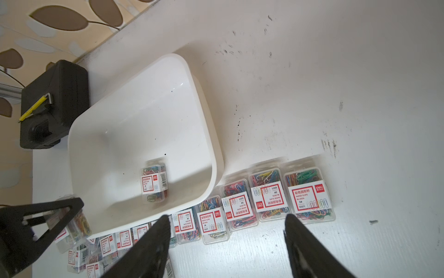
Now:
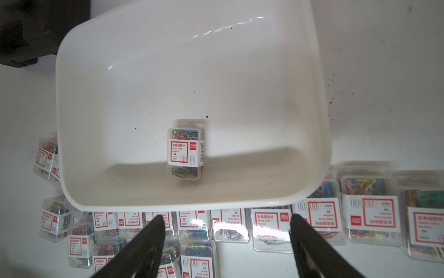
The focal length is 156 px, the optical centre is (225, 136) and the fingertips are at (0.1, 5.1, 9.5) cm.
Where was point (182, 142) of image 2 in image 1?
[148, 176]
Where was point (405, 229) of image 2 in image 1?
[291, 203]
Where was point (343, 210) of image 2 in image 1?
[253, 200]
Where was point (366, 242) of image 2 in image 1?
[272, 219]
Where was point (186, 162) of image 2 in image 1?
[153, 190]
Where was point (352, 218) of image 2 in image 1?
[257, 203]
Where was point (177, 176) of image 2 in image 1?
[150, 202]
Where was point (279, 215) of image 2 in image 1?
[214, 213]
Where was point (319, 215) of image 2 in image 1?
[237, 207]
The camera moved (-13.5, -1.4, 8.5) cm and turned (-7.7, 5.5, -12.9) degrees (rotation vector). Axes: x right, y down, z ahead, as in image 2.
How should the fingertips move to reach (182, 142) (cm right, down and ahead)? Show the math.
Match in image 1: (148, 176)
Lens distortion: small
With the camera's turn undone = (148, 176) rotated by (7.7, -5.5, 12.9) degrees = (125, 136)
Parallax in x = 125 - 182 = -57 px
Pixels from centre = 125 - 225 = -100 px
Depth = (focal length * move right - pixels from centre * move ahead) / parallax = (156 * (-13.5) - (-100) * 8.5) / (-57) = (-2106 - (-850)) / (-57) = -1256 / (-57) = 22.0 cm
Right of the camera = (x - centre x) * depth / focal length = (182 - 225) * 22.0 / 156 = -6.1 cm
Down from the camera = (y - centre y) * depth / focal length = (142 - 136) * 22.0 / 156 = 0.8 cm
Offset = (right, down, depth) - fingertips = (-6.1, 0.8, 22.0) - (0.1, 5.1, 9.5) = (-6.2, -4.3, 12.5) cm
Would closing now pinch that exact spot? no
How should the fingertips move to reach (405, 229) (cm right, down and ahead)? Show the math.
Match in image 1: (291, 203)
Lens distortion: small
With the camera's turn undone = (291, 203) rotated by (7.7, -5.5, 12.9) degrees = (258, 188)
Parallax in x = 258 - 405 = -147 px
Pixels from centre = 258 - 225 = 33 px
Depth = (focal length * move right - pixels from centre * move ahead) / parallax = (156 * (-13.5) - 33 * 8.5) / (-147) = (-2106 - 280.5) / (-147) = -2386.5 / (-147) = 16.2 cm
Right of the camera ~ 18.8 cm
Down from the camera ~ 9.0 cm
Offset = (right, down, depth) - fingertips = (18.8, 9.0, 16.2) - (0.1, 5.1, 9.5) = (18.7, 3.9, 6.7) cm
Would closing now pinch that exact spot? no
